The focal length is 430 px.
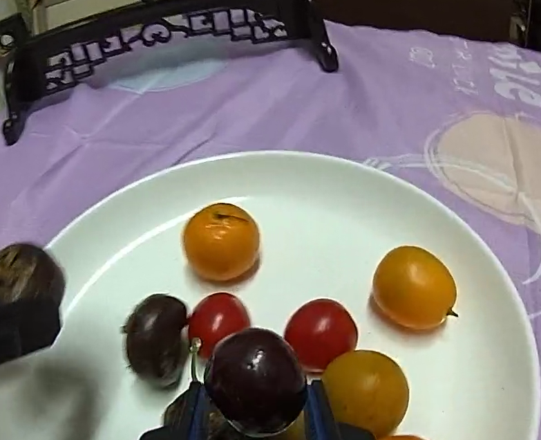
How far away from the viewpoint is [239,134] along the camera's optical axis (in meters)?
0.35

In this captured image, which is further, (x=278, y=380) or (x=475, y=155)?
(x=475, y=155)

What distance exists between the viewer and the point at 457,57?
0.47m

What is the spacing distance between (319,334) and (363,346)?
0.04 metres

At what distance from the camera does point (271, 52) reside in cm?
50.5

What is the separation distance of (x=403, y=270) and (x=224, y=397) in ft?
0.35

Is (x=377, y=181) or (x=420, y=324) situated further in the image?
(x=377, y=181)

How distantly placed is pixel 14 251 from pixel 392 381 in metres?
0.15

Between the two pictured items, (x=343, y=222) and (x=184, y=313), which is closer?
(x=184, y=313)

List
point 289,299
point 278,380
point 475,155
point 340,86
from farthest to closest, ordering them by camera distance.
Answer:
point 340,86 → point 475,155 → point 289,299 → point 278,380

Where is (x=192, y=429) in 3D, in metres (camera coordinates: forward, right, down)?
(0.088, -0.018, 0.048)

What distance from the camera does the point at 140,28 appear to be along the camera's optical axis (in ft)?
1.49

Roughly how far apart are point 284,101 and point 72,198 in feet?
0.69

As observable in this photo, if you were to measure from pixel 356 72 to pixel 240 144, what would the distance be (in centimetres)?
18.1

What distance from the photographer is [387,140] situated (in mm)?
332

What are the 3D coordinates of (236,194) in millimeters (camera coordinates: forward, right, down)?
(262, -21, -16)

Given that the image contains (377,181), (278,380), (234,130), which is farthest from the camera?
(234,130)

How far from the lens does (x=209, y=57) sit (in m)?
0.50

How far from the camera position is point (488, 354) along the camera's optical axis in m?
0.17

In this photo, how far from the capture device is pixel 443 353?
181 millimetres

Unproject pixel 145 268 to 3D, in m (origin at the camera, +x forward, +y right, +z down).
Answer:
(0.237, -0.072, 0.027)

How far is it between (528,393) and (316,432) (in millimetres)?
106

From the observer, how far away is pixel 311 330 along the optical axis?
0.558 ft
